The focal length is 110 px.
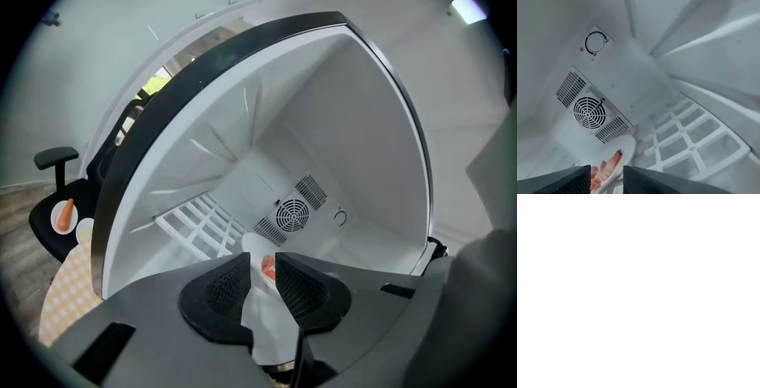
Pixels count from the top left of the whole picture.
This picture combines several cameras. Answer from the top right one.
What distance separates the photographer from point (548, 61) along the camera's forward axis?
171 millimetres

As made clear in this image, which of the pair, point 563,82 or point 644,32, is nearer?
point 644,32

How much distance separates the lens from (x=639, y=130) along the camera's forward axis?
198 mm

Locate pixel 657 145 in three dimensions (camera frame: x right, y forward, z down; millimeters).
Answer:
(25, 128, 58)

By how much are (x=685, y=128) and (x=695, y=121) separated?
0.014 meters

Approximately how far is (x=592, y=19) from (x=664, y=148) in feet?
0.803

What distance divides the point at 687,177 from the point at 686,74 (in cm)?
8.9

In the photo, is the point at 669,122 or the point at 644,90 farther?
the point at 644,90

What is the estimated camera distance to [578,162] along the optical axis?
10.54 inches

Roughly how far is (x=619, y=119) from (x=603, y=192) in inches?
6.15

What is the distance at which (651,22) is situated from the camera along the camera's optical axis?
3.18 inches

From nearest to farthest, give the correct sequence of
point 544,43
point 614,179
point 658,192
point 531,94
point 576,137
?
point 658,192 → point 614,179 → point 544,43 → point 531,94 → point 576,137

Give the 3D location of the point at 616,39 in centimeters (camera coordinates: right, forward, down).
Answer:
(-3.6, 19.6, -10.9)

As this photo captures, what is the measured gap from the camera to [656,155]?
11.4 centimetres

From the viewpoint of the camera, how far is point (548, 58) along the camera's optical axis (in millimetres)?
164

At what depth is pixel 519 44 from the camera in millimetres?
87

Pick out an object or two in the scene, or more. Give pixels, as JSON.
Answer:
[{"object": "plate", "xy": [623, 146]}]

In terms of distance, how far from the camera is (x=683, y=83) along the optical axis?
14.2cm
